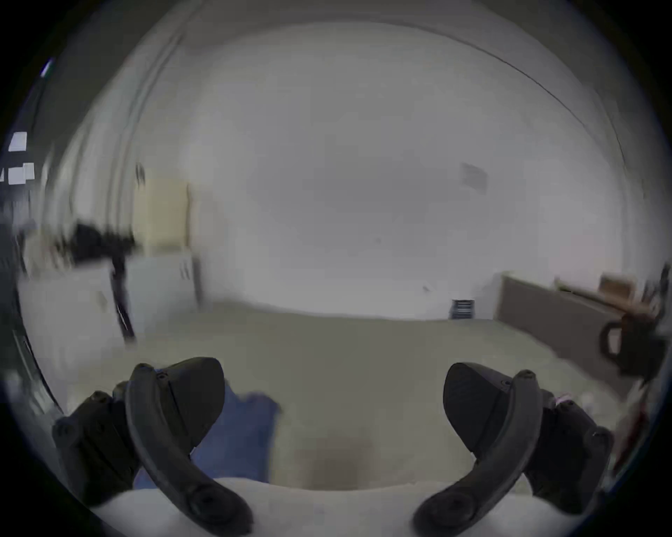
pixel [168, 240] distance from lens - 100.5 cm
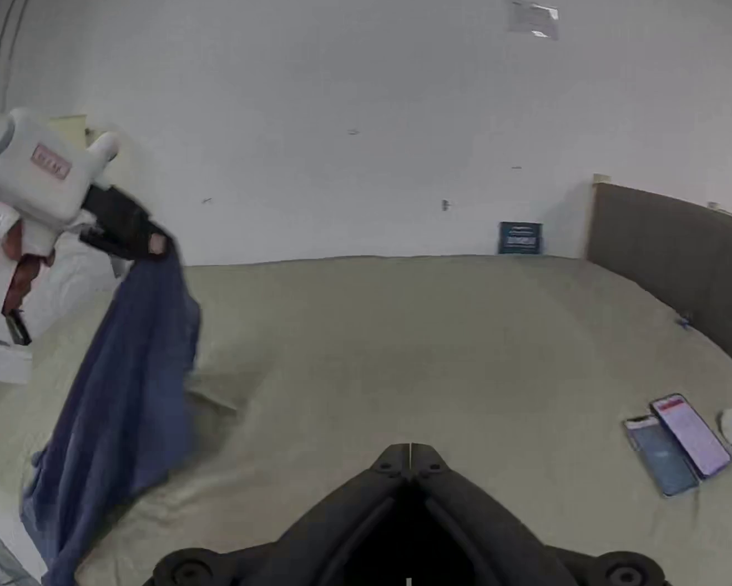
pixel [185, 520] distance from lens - 26.5 cm
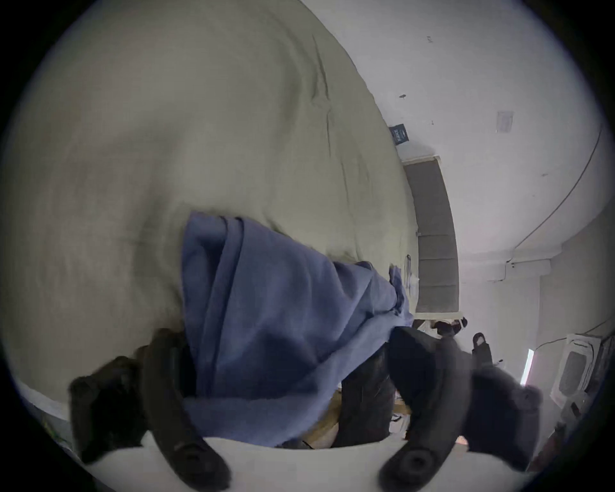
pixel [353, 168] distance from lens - 26.6 cm
